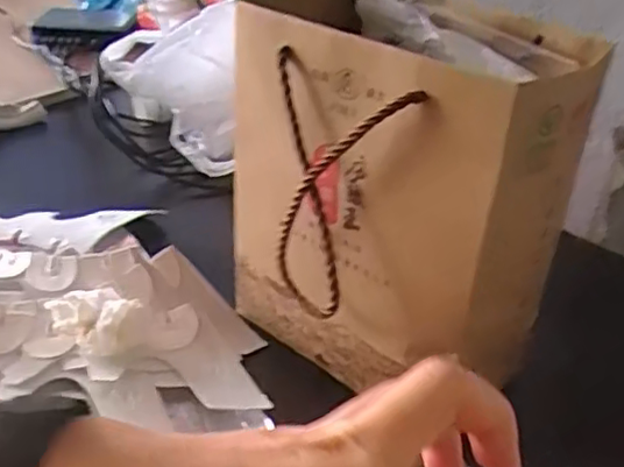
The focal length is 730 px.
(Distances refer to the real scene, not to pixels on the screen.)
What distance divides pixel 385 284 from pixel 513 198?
0.281 feet

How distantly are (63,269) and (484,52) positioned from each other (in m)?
0.300

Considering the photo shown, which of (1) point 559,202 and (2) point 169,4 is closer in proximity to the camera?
(1) point 559,202

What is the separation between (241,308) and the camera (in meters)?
0.505

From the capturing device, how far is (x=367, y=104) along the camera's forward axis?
35.7 centimetres

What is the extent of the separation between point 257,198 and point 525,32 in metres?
0.172

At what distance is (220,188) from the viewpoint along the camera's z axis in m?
0.645

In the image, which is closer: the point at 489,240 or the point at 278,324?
the point at 489,240

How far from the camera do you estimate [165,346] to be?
1.500ft

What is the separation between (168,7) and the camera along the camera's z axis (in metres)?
0.879

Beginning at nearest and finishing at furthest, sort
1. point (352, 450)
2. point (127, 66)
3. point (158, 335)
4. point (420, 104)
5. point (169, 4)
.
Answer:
point (352, 450) → point (420, 104) → point (158, 335) → point (127, 66) → point (169, 4)

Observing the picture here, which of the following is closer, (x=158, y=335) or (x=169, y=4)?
(x=158, y=335)

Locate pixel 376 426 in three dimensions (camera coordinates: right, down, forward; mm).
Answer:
(20, 61, 233)

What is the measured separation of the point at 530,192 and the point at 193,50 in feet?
1.350

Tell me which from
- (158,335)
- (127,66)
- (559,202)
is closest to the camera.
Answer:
(559,202)

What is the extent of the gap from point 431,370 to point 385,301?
0.159m

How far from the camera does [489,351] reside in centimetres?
39.1

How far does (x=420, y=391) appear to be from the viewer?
238 millimetres

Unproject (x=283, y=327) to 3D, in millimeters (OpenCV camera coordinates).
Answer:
(-18, 61, 470)

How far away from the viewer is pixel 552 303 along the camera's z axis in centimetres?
60.1

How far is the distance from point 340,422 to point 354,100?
17.5 cm

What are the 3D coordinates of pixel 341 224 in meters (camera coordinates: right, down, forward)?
(0.016, -0.005, 0.395)

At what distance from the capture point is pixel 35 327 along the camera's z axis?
0.451m
